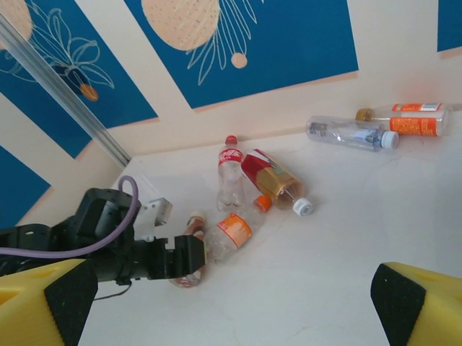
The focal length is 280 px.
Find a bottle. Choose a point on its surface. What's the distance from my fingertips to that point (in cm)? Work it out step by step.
Where the fingertips would meet: at (233, 274), depth ≈ 9.4 cm
Bottle: at (275, 182), depth ≈ 53.0 cm
Ahead = object depth - fingertip depth = 53.0 - 9.4 = 43.6 cm
Right of the fingertips ≈ 8.4 cm
Down from the fingertips ≈ -1.7 cm
Distance = sqrt(ahead^2 + right^2 + down^2) = sqrt(43.6^2 + 8.4^2 + (-1.7)^2) = 44.4 cm
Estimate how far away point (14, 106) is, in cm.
76.3
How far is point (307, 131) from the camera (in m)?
0.637
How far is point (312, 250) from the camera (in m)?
0.474
